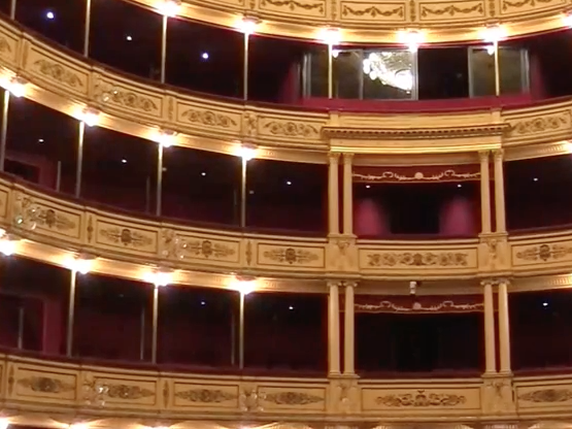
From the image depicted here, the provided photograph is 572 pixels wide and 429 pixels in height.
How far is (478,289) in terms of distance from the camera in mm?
26050

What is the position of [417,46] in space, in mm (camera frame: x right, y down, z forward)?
(3760, -4756, 28885)

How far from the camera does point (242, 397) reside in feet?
79.4

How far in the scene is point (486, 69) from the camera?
1119 inches

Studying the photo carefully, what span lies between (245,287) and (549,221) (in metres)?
9.07

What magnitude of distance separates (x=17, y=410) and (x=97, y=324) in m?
6.42

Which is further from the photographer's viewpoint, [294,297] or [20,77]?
[294,297]

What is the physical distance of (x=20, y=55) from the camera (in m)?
22.5

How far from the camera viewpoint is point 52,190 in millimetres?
23365

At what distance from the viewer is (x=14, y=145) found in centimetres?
2547

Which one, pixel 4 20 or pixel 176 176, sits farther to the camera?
pixel 176 176

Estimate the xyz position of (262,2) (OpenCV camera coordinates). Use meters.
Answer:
(-0.63, -5.79, 28.18)

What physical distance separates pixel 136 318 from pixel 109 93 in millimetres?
6182

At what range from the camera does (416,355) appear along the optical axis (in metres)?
28.2

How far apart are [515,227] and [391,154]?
4.48m

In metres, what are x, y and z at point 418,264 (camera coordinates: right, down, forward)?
(3.45, 1.30, 26.14)

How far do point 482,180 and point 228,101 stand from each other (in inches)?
275

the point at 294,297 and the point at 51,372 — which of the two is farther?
the point at 294,297

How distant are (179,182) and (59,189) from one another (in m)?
3.62

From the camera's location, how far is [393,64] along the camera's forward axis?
28832 mm

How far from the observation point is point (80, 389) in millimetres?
21919
